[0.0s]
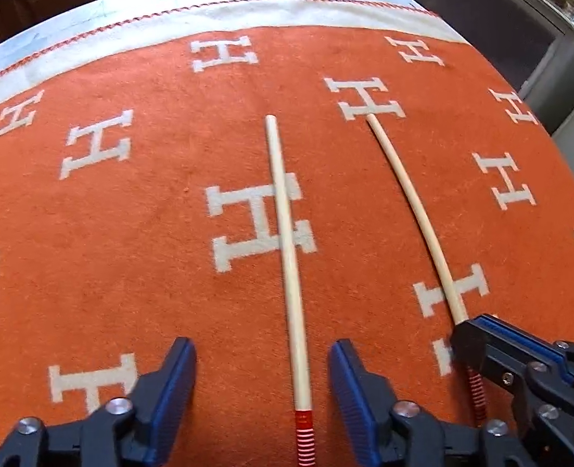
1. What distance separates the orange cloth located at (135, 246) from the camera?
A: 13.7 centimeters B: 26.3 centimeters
A
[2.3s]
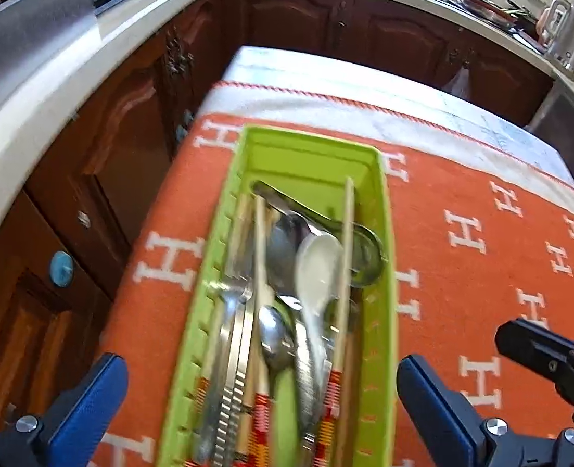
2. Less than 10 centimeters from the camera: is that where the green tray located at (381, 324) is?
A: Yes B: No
B
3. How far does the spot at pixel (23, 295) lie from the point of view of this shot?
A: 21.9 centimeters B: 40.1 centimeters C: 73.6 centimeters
A
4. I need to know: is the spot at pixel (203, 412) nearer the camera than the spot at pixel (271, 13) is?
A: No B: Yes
B
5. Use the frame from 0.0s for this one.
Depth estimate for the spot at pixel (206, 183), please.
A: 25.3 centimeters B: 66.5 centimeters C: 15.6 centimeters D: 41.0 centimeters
C
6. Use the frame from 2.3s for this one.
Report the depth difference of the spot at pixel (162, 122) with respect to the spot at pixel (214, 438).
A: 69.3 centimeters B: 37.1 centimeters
B
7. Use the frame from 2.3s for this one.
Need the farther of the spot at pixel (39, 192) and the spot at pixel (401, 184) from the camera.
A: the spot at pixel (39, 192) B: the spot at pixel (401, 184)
B
